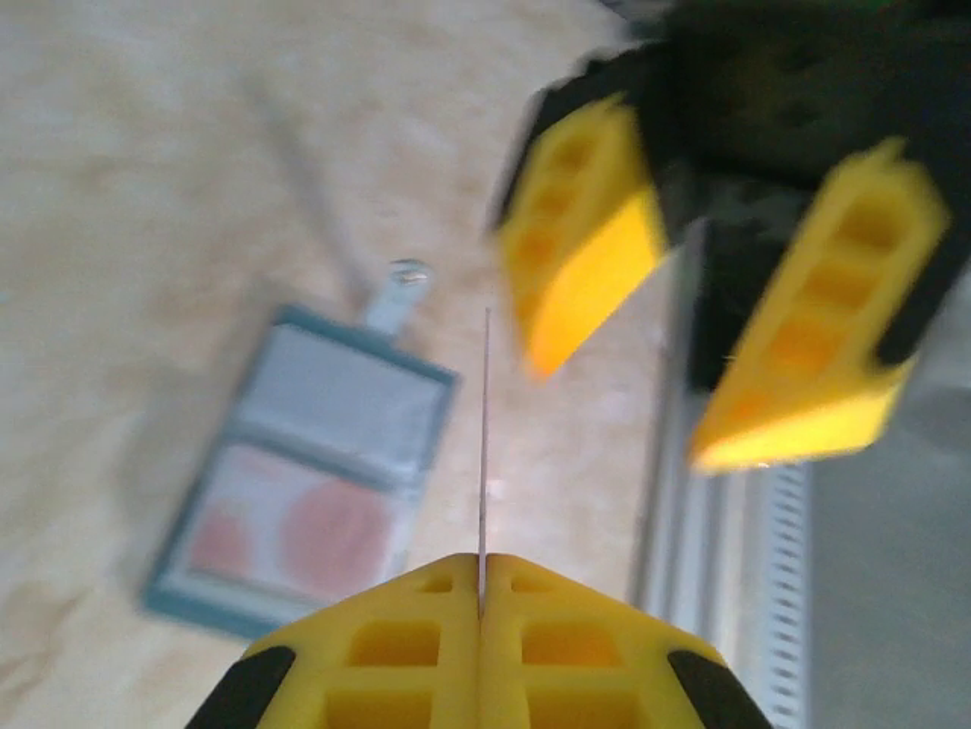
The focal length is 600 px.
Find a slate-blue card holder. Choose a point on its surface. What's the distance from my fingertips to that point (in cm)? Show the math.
Where the fingertips would meet: at (480, 587), depth ≈ 9.4 cm
Slate-blue card holder: at (298, 474), depth ≈ 28.4 cm
Ahead = object depth - fingertip depth = 28.4 - 9.4 = 19.0 cm
Right of the fingertips ≈ -8.5 cm
Down from the fingertips ≈ 1.6 cm
Total distance = sqrt(ahead^2 + right^2 + down^2) = sqrt(19.0^2 + (-8.5)^2 + 1.6^2) = 20.9 cm
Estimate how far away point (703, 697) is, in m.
0.056
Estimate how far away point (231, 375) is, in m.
0.297
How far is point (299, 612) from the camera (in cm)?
26.5
